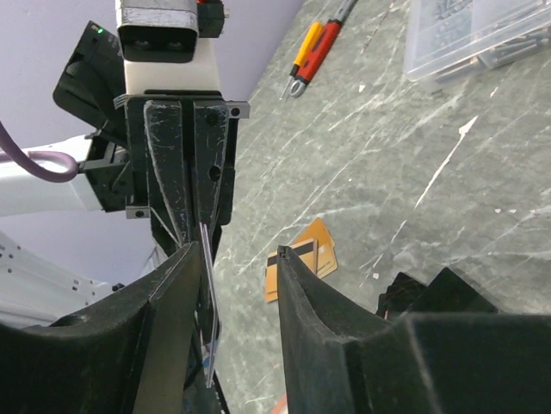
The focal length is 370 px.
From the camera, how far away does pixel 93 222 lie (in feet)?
2.583

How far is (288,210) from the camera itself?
1.734 feet

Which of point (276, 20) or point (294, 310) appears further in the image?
point (276, 20)

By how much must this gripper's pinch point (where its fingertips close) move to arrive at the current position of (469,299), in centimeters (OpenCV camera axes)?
(16.2, 5.2, 14.4)

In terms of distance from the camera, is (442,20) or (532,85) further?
(442,20)

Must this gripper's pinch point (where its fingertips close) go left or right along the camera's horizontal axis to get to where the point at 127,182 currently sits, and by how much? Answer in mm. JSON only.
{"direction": "left", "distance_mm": 117}

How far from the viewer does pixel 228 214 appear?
11.18 inches

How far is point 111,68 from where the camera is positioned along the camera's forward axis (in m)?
0.271

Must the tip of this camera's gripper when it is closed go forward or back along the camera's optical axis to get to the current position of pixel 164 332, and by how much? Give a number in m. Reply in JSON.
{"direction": "back", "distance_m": 0.064}

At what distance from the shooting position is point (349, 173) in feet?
1.516

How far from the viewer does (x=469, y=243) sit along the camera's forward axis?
31.7 cm

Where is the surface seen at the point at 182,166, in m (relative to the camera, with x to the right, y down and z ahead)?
(-0.057, -0.025, 0.225)

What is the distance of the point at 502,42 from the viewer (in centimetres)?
33.3

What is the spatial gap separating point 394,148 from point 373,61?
15.5 cm

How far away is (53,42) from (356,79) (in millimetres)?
521

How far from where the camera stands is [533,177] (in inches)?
11.80

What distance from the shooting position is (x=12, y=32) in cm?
59.1

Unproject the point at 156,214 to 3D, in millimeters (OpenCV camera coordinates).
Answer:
(-82, 5, 250)

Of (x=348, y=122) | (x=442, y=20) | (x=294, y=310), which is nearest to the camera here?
(x=294, y=310)

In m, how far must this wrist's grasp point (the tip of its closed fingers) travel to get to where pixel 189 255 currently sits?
0.027

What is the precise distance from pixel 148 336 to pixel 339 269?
0.359m

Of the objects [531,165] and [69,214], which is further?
[69,214]

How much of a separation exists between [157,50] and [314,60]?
0.440 metres

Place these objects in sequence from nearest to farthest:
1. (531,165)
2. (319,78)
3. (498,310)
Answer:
1. (498,310)
2. (531,165)
3. (319,78)

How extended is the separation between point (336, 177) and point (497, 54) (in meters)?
0.205

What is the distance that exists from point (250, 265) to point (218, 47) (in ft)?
1.497

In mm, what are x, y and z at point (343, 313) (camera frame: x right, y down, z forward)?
(14, 23, 81)
